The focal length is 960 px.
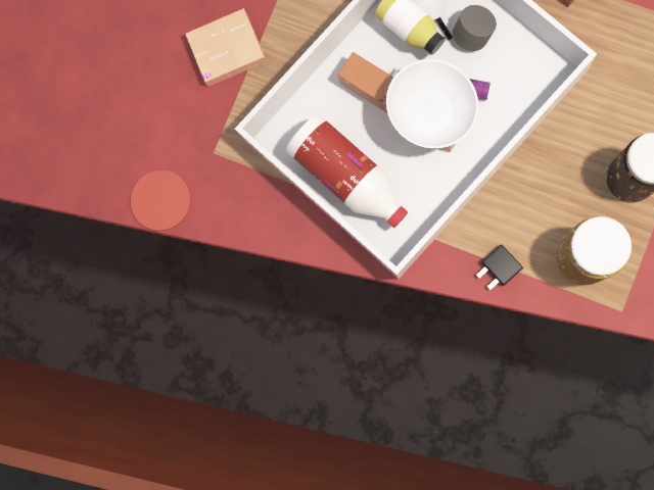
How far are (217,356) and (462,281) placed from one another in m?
0.839

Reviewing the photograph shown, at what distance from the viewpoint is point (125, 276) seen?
2.084 m

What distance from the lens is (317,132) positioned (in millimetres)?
1302

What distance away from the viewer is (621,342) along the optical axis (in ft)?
6.411

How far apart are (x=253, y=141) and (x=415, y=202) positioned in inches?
9.55

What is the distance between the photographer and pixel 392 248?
1.353 m

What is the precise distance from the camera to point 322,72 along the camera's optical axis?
1.392 meters

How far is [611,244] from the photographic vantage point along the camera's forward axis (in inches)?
46.74

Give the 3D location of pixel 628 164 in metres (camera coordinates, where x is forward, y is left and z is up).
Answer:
(1.192, -0.378, 0.100)

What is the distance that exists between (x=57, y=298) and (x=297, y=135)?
3.265 feet

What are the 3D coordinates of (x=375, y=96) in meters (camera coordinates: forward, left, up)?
(1.334, -0.067, 0.207)

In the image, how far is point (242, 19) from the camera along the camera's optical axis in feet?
4.569

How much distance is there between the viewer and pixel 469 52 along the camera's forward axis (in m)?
1.372

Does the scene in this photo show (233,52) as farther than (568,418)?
No

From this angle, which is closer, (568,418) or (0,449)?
(0,449)

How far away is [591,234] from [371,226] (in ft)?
1.035
